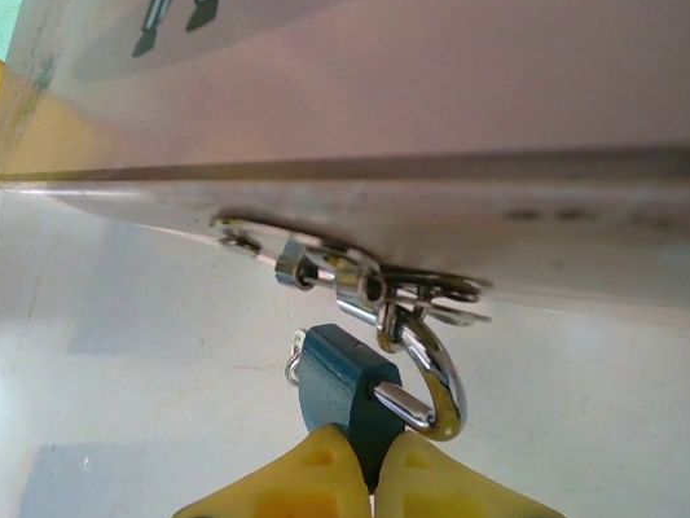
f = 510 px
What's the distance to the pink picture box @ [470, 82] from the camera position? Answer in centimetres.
about 2.7cm

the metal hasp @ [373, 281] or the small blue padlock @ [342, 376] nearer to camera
the metal hasp

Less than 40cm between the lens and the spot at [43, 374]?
yep

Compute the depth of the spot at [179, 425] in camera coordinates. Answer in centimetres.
about 19.9cm

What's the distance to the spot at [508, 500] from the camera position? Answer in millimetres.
about 66mm

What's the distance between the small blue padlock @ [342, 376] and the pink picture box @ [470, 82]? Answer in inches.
about 2.6in

